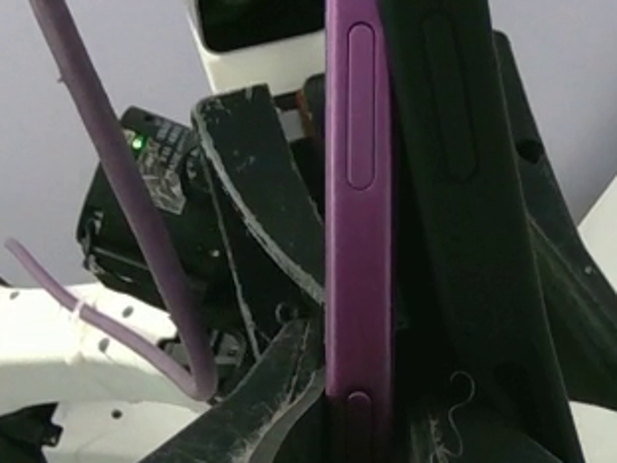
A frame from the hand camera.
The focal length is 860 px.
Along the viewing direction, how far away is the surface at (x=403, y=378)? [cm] The camera is 10.9 cm from the surface at (x=403, y=378).
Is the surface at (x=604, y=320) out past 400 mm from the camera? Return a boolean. False
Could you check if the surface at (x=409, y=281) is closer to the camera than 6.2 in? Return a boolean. True
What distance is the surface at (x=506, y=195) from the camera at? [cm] It's 10.1 cm away.
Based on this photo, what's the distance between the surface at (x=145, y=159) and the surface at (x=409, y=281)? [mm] I get 215 mm.
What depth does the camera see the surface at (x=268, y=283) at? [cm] 23.2 cm, roughly.
